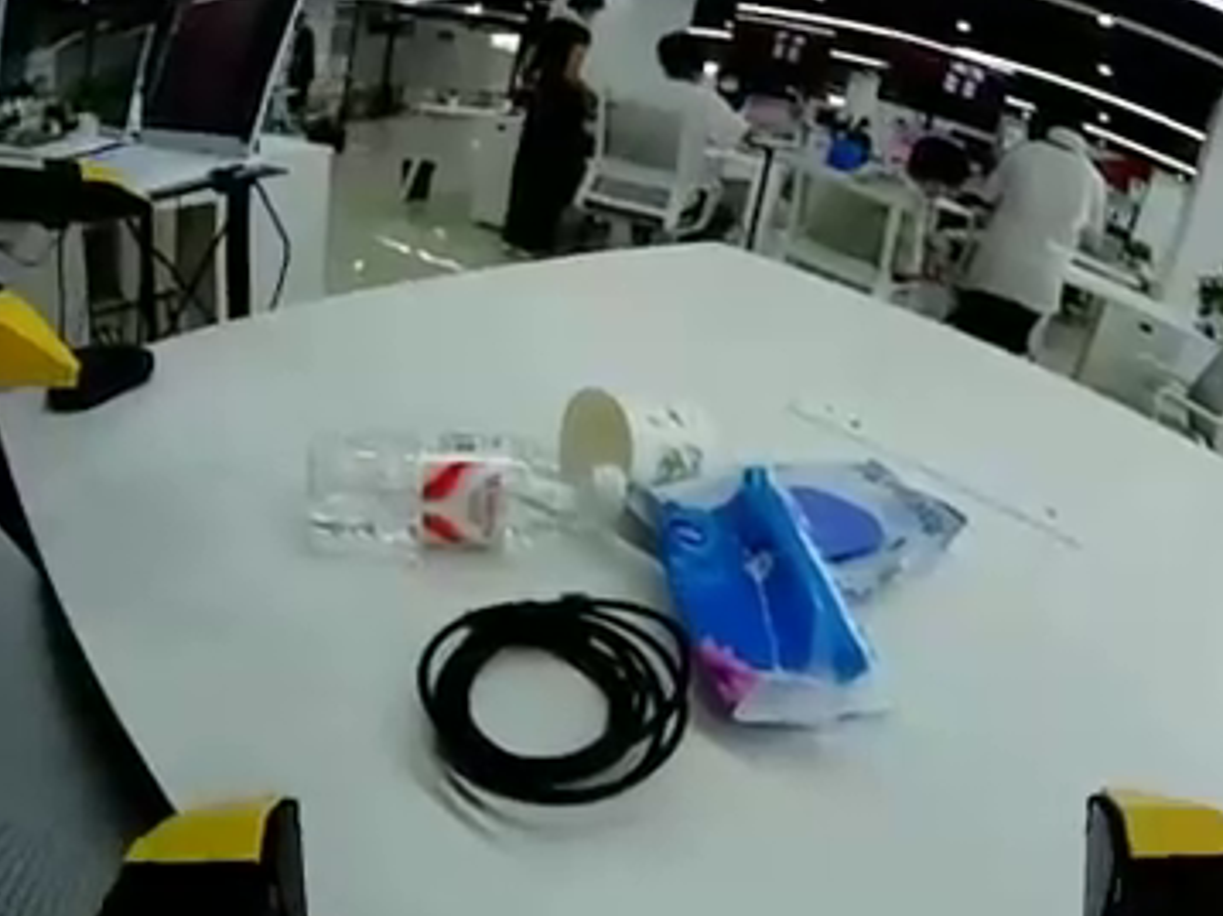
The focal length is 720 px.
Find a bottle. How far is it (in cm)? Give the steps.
Location: (391, 490)
Edge pixels: (466, 435), (466, 548)
Size in pixels = 548 - 435 = 113 px
Real size ≈ 6.0 cm
Distance = focal length × real size / size in pixels = 720 × 6.0 / 113 = 38.2 cm
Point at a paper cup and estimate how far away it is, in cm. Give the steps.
Location: (657, 442)
Edge pixels: (561, 432), (711, 440)
Size in pixels = √((711 - 561)² + (440 - 432)²) = 150 px
Real size ≈ 9.5 cm
Distance = focal length × real size / size in pixels = 720 × 9.5 / 150 = 45.6 cm
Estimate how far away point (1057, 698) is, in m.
0.37
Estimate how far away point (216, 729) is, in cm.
23.8
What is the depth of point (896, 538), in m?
0.46
